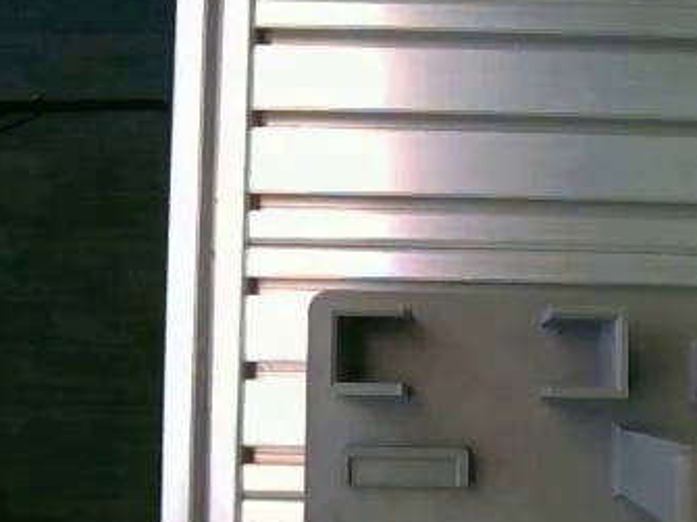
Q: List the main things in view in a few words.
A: Grooved metal surface, grey holder plate, dark floor
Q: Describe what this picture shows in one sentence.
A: A grey plate with raised bracket-like holders rests on a shiny, grooved metal surface, with a dark area beyond its left edge.
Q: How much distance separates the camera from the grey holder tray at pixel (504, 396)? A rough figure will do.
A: I'd say 0.37 metres.
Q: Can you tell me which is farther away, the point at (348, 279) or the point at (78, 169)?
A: The point at (78, 169) is further.
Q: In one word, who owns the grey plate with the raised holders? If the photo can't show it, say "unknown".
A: Unknown
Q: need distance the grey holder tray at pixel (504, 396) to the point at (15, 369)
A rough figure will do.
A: Straight line: 1.10 metres.
